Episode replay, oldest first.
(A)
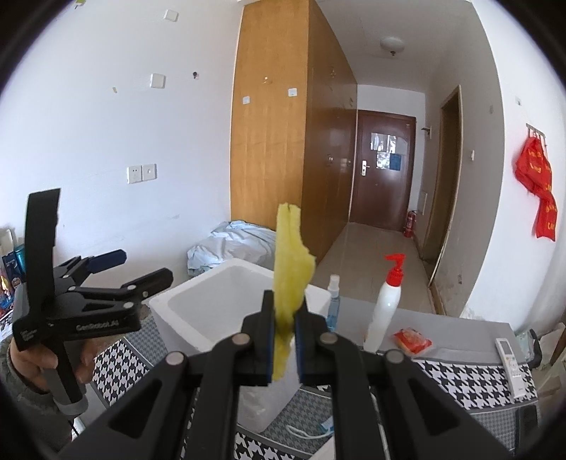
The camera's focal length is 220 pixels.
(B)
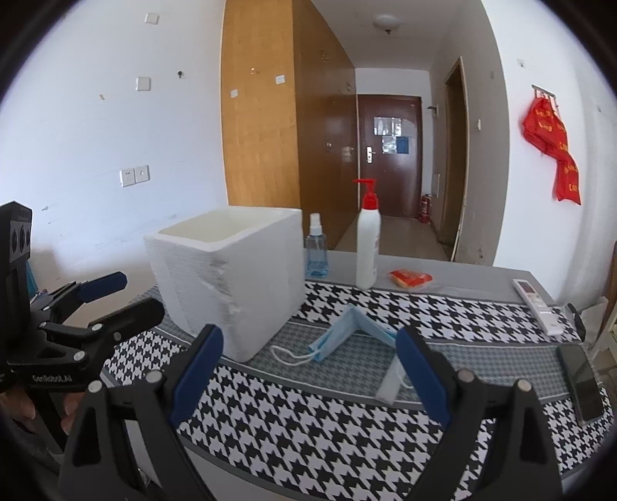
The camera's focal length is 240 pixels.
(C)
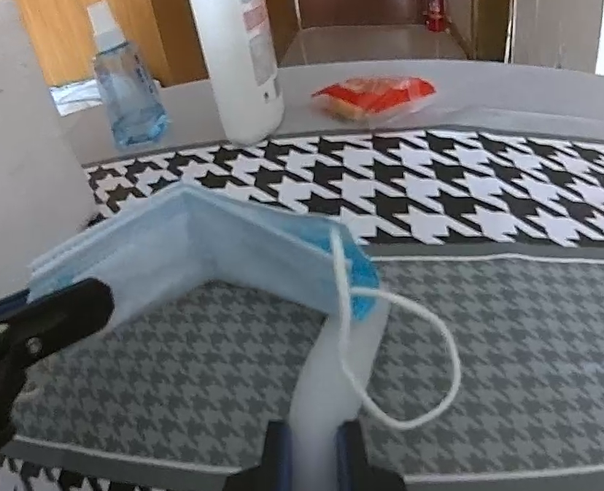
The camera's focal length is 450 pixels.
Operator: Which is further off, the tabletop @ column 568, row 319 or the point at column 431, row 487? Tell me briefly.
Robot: The tabletop @ column 568, row 319 sits farther back.
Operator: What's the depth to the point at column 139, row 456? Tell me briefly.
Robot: Looks like 0.15 metres.
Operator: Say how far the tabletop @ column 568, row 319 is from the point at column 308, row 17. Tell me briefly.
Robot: 3.80 metres or so.
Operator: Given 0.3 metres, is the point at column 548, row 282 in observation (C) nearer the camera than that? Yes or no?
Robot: Yes.
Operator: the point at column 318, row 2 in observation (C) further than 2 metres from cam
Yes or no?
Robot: Yes.
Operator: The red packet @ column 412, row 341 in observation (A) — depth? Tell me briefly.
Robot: I'd estimate 0.34 metres.
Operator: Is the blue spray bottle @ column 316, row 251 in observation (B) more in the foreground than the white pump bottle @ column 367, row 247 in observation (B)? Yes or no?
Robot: No.
